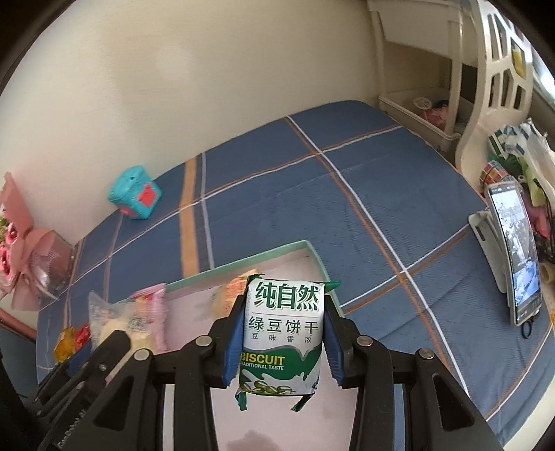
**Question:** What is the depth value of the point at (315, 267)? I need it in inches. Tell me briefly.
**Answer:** From the viewpoint of this photo, the point at (315, 267) is 8.6 inches away.

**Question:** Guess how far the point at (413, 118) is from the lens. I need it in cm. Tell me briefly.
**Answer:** The range from the camera to the point at (413, 118) is 32.7 centimeters.

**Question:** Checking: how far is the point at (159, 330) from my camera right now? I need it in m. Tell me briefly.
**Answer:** From the lens, the point at (159, 330) is about 0.205 meters away.

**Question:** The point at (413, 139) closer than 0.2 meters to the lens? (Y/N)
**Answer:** N

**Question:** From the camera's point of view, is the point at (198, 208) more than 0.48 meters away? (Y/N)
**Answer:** N

